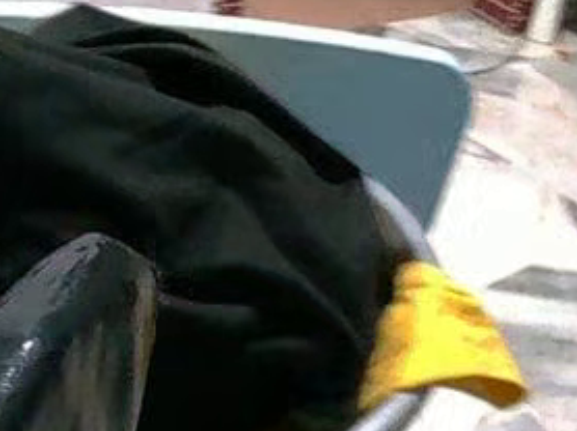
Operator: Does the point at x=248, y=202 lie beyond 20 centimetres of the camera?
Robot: yes
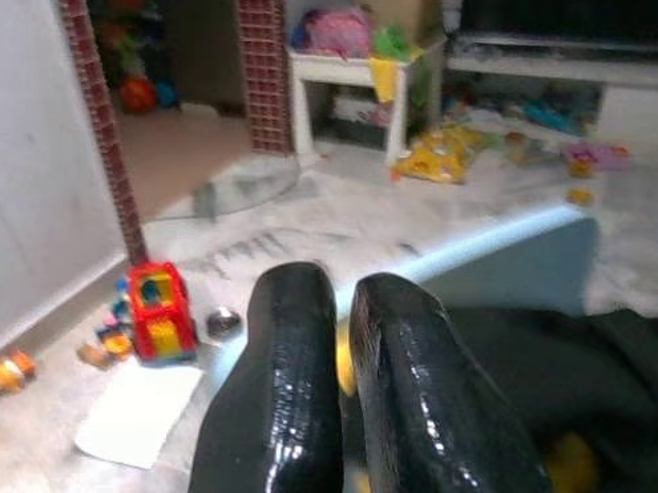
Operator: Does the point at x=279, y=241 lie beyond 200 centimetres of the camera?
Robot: no
